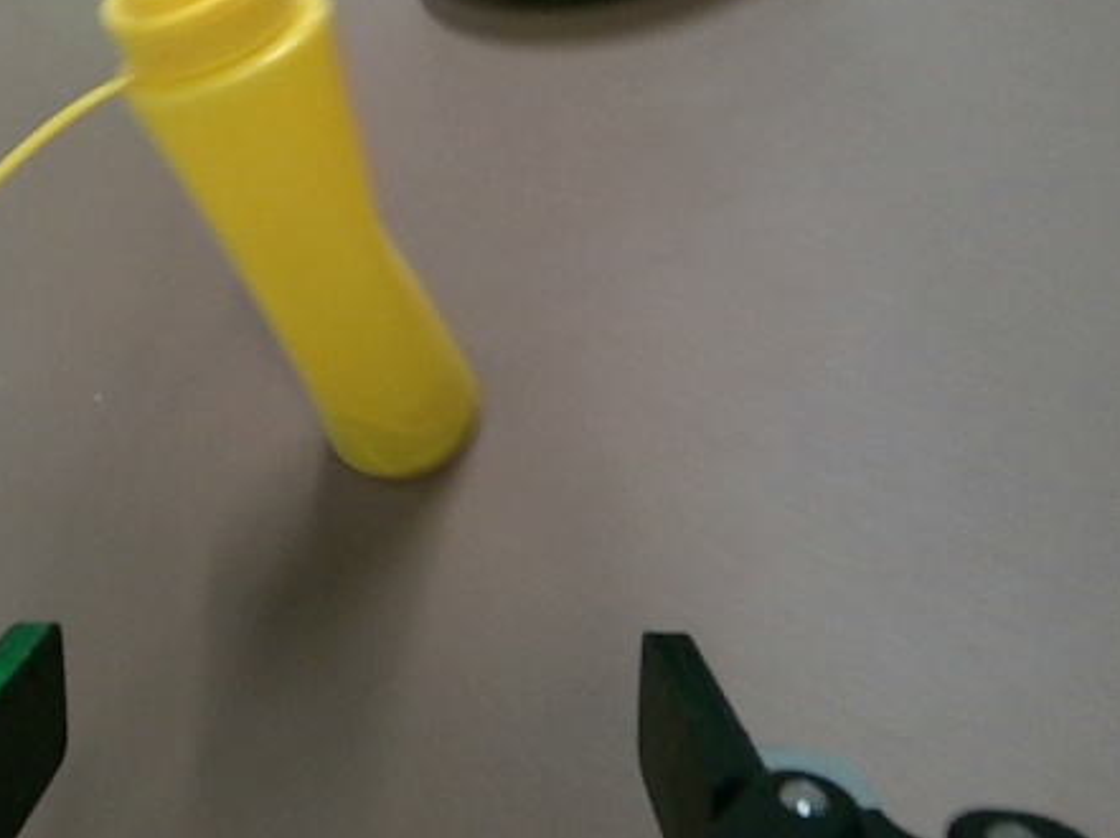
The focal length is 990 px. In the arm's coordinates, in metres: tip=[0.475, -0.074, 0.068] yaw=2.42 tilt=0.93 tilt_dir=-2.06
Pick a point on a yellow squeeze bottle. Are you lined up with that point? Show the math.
Yellow squeeze bottle: pixel (224, 34)
Spot straight below the gripper: (477, 793)
Offset right in the image ≈ -0.007 m
Offset up in the image ≈ 0.094 m
Image right, in the arm's axes = (cos(yaw), sin(yaw)) = (cos(2.42), sin(2.42)) = (-0.751, 0.661)
Image up, in the arm's axes = (-sin(yaw), cos(yaw)) = (-0.661, -0.751)
Move = offset right × image right + offset up × image up = -0.007 × (-0.751, 0.661) + 0.094 × (-0.661, -0.751) = (-0.057, -0.075) m
New position = tip + move = (0.475, -0.074) + (-0.057, -0.075) = (0.418, -0.149) m
Distance to move = √((-0.057)² + (-0.075)²) = 0.094 m
Lined up (within 0.02 m)? 0.094 ≥ 0.02, so no
